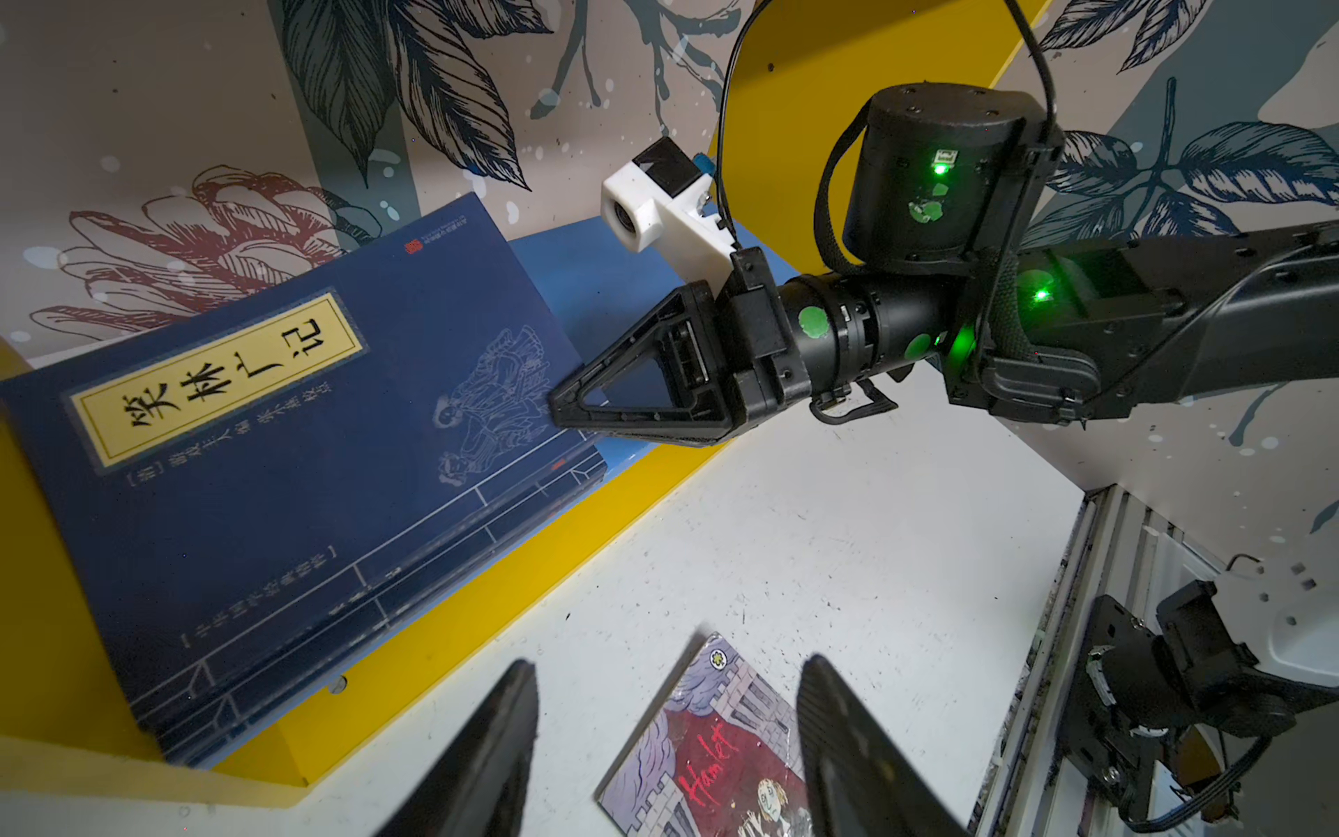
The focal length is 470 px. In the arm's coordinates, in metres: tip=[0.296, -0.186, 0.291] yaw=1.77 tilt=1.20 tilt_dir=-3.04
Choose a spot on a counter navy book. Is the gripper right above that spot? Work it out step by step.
Counter navy book: pixel (290, 460)
Where the gripper would land: (554, 800)
Gap right in the image ~ -0.132 m
Gap up in the image ~ 0.088 m
Image right, in the arm's axes = (cos(yaw), sin(yaw)) = (cos(1.77), sin(1.77)) = (-0.198, 0.980)
Image up, in the arm's axes = (-sin(yaw), cos(yaw)) = (-0.980, -0.198)
Move = gap right * image right + gap up * image up = -0.132 * (-0.198, 0.980) + 0.088 * (-0.980, -0.198) = (-0.060, -0.147) m
New position = tip + move = (0.296, -0.186) + (-0.060, -0.147) = (0.236, -0.333) m
Length of the move = sqrt((-0.060)**2 + (-0.147)**2) = 0.159 m
Lined up (within 0.02 m)? 0.159 >= 0.02, so no
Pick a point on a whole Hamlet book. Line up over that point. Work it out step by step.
Whole Hamlet book: pixel (708, 777)
Where the gripper would land: (554, 800)
Gap right in the image ~ 0.101 m
Gap up in the image ~ 0.011 m
Image right, in the arm's axes = (cos(yaw), sin(yaw)) = (cos(1.77), sin(1.77)) = (-0.198, 0.980)
Image up, in the arm's axes = (-sin(yaw), cos(yaw)) = (-0.980, -0.198)
Move = gap right * image right + gap up * image up = 0.101 * (-0.198, 0.980) + 0.011 * (-0.980, -0.198) = (-0.031, 0.097) m
New position = tip + move = (0.296, -0.186) + (-0.031, 0.097) = (0.265, -0.089) m
Length of the move = sqrt((-0.031)**2 + 0.097**2) = 0.102 m
Lined up before moving (within 0.02 m)? 0.102 >= 0.02, so no
